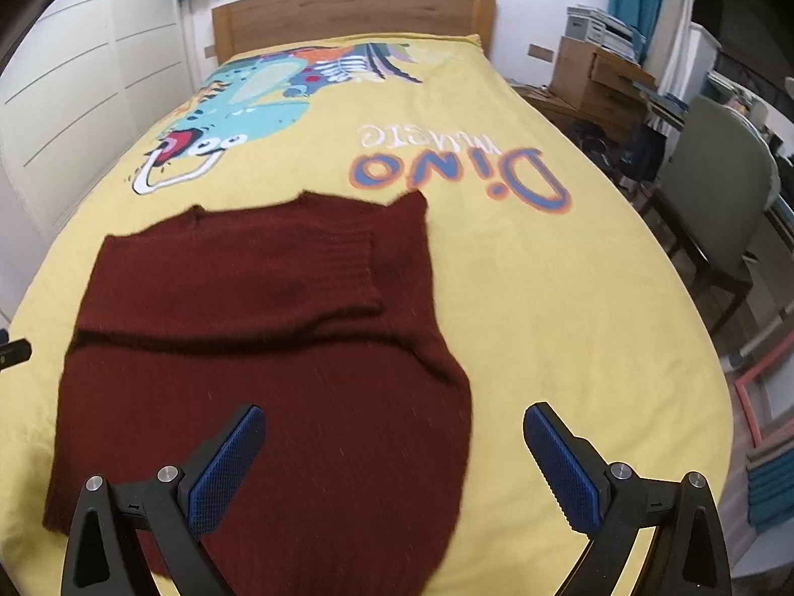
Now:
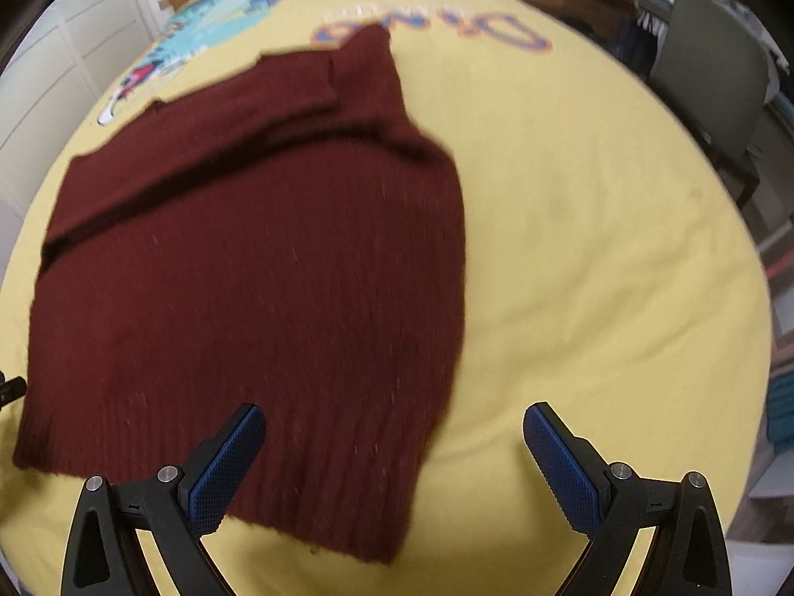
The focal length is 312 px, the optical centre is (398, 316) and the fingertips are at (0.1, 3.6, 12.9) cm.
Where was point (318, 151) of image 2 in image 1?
[360, 354]
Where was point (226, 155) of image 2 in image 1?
[275, 338]
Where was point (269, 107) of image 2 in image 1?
[315, 290]
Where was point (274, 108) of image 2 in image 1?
[321, 296]
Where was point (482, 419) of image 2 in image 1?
[467, 566]
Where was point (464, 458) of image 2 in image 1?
[454, 591]
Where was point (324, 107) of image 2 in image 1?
[368, 309]
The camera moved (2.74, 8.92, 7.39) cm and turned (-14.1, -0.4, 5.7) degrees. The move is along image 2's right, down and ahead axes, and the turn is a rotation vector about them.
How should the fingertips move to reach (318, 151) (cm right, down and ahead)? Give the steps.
Match in image 1: (360, 354)
Lens distortion: too large to triangulate
Depth ≈ 20.3 cm
Right of the camera ≈ -5.9 cm
Down from the camera ≈ -12.2 cm
Offset = (right, down, depth) - fingertips = (-5.9, -12.2, 20.3) - (0.1, 3.6, 12.9) = (-6.0, -15.8, 7.4) cm
Between the fingers? no
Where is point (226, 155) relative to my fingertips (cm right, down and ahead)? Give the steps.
Match in image 1: (275, 338)
Lens distortion: too large to triangulate
Depth ≈ 19.9 cm
Right of the camera ≈ -13.8 cm
Down from the camera ≈ -13.0 cm
Offset = (right, down, depth) - fingertips = (-13.8, -13.0, 19.9) - (0.1, 3.6, 12.9) = (-13.9, -16.6, 7.0) cm
Between the fingers? no
